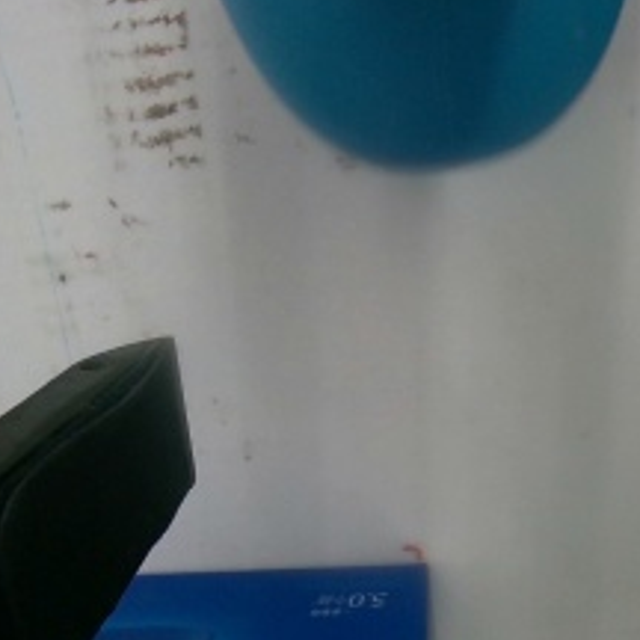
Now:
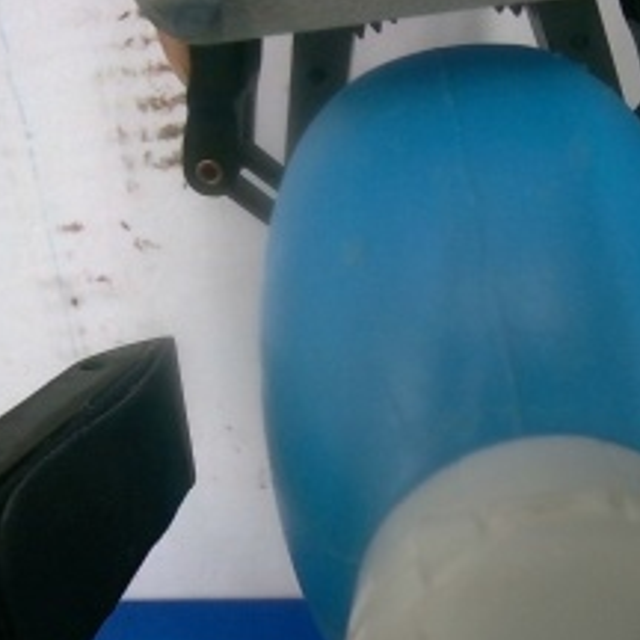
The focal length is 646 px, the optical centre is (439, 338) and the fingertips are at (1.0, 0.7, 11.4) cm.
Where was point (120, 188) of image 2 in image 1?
[107, 166]
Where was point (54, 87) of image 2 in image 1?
[43, 68]
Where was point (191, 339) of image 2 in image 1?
[180, 315]
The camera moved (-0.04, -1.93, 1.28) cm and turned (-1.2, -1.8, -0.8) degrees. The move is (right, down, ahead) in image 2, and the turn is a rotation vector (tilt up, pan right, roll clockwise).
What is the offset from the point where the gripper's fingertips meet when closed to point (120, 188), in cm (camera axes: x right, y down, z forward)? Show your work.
Match in image 1: (107, 166)
Lens distortion: small
With the camera's turn undone = (107, 166) rotated by (1.2, 1.8, 0.8) degrees = (133, 150)
Parallax in y = 150 - 188 = -38 px
Pixels from centre = 150 - 338 = -188 px
Depth = (focal length * move down - pixels from centre * move ahead) / parallax = (646 * (-1.93) - (-188) * 1.28) / (-38) = (-1246.78 - (-240.64)) / (-38) = -1006.14 / (-38) = 26.5 cm
Right of the camera ≈ -13.3 cm
Down from the camera ≈ -6.2 cm
From the fingertips = (right, down, depth) - fingertips = (-13.3, -6.2, 26.5) - (1.0, 0.7, 11.4) = (-14.3, -6.9, 15.1) cm
Would the fingertips close on that exact spot? no
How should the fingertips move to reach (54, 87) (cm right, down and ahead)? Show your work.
Match in image 1: (43, 68)
Lens distortion: small
With the camera's turn undone = (43, 68) rotated by (1.2, 1.8, 0.8) degrees = (71, 52)
Parallax in y = 52 - 87 = -35 px
Pixels from centre = 52 - 338 = -286 px
Depth = (focal length * move down - pixels from centre * move ahead) / parallax = (646 * (-1.93) - (-286) * 1.28) / (-35) = (-1246.78 - (-366.08)) / (-35) = -880.7 / (-35) = 25.2 cm
Right of the camera ≈ -15.1 cm
Down from the camera ≈ -10.0 cm
From the fingertips = (right, down, depth) - fingertips = (-15.1, -10.0, 25.2) - (1.0, 0.7, 11.4) = (-16.1, -10.7, 13.8) cm
Would the fingertips close on that exact spot? no
